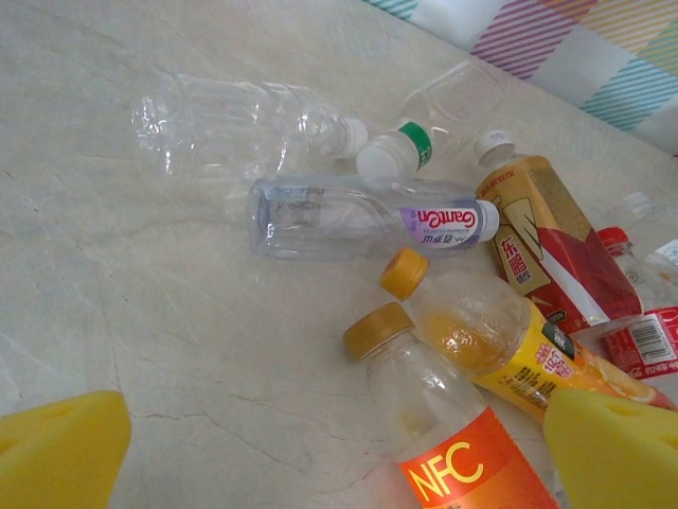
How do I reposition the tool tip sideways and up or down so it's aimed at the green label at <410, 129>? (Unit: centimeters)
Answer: Correction is 5.8 centimeters to the right and 2.1 centimeters up.
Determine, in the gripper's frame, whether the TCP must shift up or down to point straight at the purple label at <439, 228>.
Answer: For pointing at the purple label at <439, 228>, the required vertical shift in the gripper's frame is down.
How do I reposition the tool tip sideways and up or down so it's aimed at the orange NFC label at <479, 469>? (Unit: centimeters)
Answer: Correction is 6.8 centimeters to the right and 10.1 centimeters down.
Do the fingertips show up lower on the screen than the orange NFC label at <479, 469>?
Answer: No.
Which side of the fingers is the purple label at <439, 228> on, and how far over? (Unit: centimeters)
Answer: About 6.9 centimeters to the right, I think.
